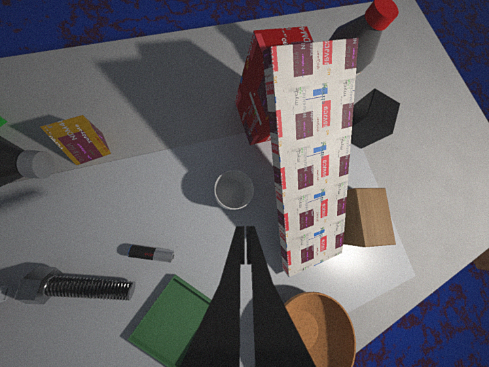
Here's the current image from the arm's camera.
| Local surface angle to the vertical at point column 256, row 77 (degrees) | 0 |
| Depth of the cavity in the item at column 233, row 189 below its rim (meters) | 0.036 |
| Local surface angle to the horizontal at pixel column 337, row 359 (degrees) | 49 |
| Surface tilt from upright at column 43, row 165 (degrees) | 0 |
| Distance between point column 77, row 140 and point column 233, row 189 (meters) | 0.198 |
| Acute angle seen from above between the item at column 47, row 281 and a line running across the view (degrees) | 7 |
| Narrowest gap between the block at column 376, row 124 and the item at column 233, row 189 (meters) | 0.190 |
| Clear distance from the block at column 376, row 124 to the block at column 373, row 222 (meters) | 0.078 |
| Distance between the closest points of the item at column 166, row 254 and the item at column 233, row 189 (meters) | 0.080 |
